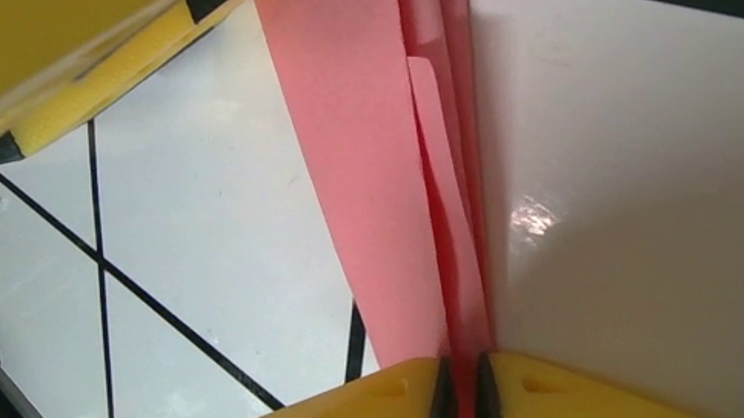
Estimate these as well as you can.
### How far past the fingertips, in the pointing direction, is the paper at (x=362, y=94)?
That'd be 1.8 cm.

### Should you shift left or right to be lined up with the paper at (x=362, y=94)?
My answer: left.

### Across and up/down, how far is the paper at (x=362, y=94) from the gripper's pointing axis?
Move 1.6 cm to the left and 4.1 cm up.

